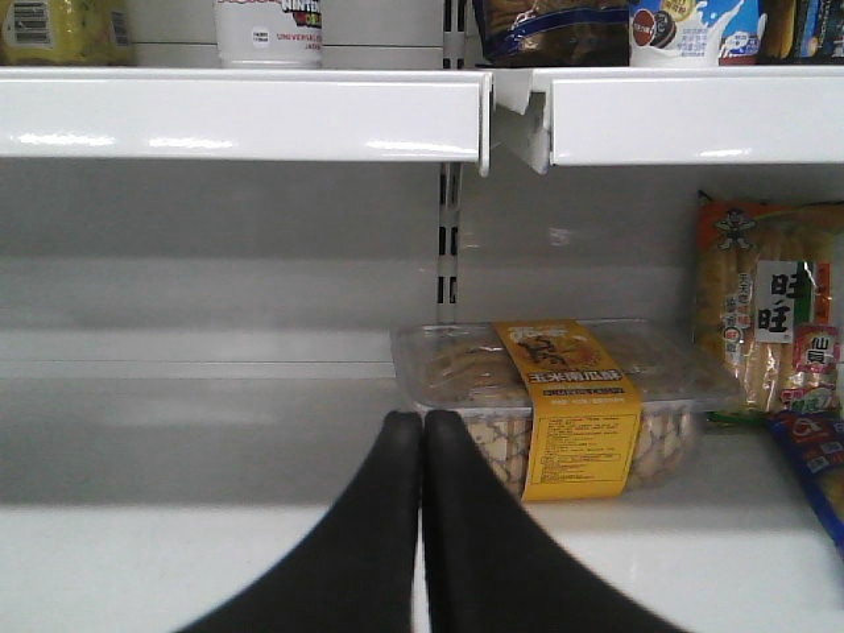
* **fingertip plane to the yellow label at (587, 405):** 27.1 cm
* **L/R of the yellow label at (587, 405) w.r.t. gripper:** right
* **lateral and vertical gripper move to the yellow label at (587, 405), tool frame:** right: 11.1 cm, down: 15.0 cm
